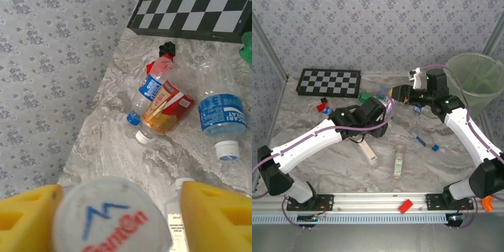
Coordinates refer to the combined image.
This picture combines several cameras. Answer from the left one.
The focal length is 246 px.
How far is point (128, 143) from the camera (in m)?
0.57
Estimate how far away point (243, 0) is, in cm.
41.1
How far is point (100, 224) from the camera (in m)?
0.07
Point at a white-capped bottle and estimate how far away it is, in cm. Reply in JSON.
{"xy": [106, 217], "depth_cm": 7.0}
